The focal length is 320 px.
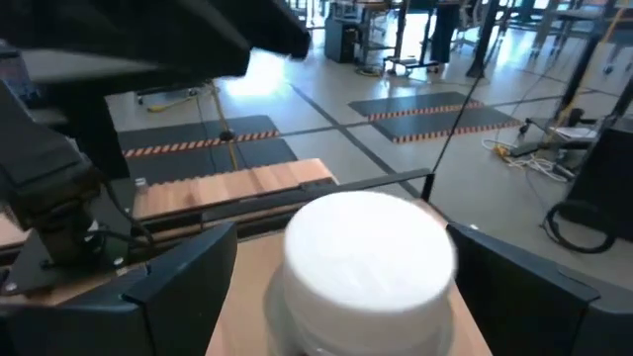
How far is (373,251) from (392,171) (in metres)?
2.199

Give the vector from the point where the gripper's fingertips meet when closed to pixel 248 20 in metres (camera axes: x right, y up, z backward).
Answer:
(-0.036, 0.080, -0.015)

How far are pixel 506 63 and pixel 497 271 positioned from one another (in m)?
5.279

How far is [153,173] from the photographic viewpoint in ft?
6.905

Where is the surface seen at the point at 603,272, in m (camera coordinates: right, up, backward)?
(1.339, -0.428, -1.471)

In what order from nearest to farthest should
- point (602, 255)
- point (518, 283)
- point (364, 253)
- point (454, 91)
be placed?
point (518, 283) < point (364, 253) < point (602, 255) < point (454, 91)

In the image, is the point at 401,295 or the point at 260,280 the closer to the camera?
the point at 401,295

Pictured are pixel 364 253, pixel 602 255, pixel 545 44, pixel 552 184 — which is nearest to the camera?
pixel 364 253

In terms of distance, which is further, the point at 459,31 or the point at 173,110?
the point at 459,31

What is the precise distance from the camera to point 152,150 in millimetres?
2370

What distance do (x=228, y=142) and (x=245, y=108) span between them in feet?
6.703

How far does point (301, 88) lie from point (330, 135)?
50.86 inches

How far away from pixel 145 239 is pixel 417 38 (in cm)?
482.0

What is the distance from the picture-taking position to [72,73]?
59.6 centimetres

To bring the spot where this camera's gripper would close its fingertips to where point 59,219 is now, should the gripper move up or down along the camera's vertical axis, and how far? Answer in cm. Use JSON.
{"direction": "down", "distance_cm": 2.6}

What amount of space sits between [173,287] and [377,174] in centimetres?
217.7

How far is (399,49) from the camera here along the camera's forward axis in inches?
169.74

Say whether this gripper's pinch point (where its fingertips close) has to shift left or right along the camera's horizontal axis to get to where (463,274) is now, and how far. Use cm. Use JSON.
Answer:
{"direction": "right", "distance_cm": 3.4}

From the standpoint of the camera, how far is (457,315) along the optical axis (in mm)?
203

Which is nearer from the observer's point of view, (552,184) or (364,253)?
(364,253)

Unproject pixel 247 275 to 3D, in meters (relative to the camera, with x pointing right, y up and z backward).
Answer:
(-0.047, -0.068, -0.228)

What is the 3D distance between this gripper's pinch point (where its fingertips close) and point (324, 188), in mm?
432

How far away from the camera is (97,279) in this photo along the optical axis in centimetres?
39.0

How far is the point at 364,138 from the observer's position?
8.698ft

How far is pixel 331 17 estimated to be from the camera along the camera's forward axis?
4663 millimetres

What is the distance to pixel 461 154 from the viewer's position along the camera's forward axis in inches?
95.46

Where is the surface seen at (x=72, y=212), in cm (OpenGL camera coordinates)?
(-27.8, -3.7, -36.8)
